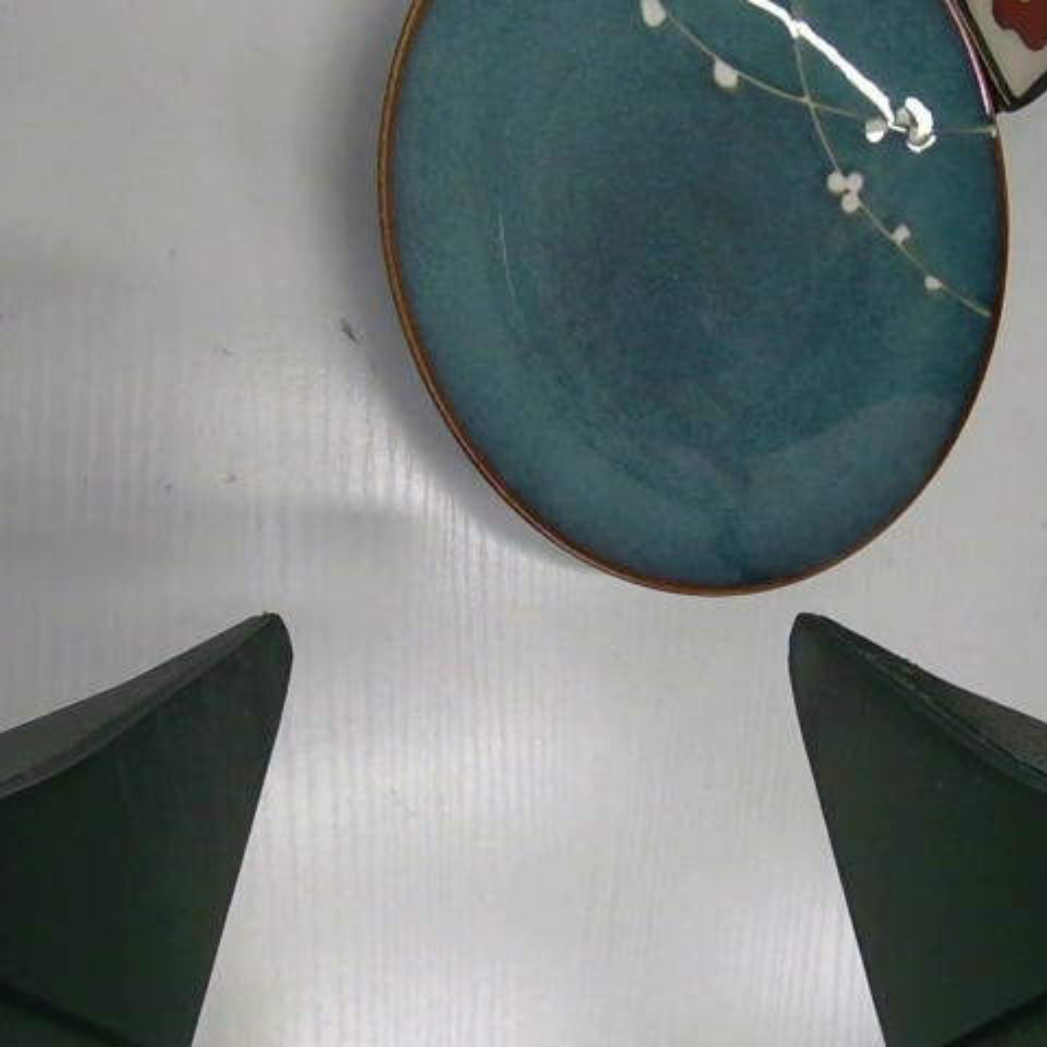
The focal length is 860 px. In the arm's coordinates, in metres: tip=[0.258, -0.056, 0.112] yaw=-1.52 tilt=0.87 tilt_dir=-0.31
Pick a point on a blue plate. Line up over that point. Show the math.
Blue plate: at (699, 230)
Going straight down, the gripper lands at: (399, 568)
Offset right in the image: about 0.093 m
Offset up in the image: about 0.101 m
Image right, in the arm's axes = (cos(yaw), sin(yaw)) = (cos(-1.52), sin(-1.52)) = (0.051, -0.999)
Image up, in the arm's axes = (-sin(yaw), cos(yaw)) = (0.999, 0.051)
Move = offset right * image right + offset up * image up = 0.093 * (0.051, -0.999) + 0.101 * (0.999, 0.051) = (0.106, -0.088) m
Goal = tip + move = (0.258, -0.056) + (0.106, -0.088) = (0.364, -0.144) m
Distance to move = sqrt(0.106^2 + (-0.088)^2) = 0.138 m
Lined up before moving (within 0.02 m)? 0.138 >= 0.02, so no
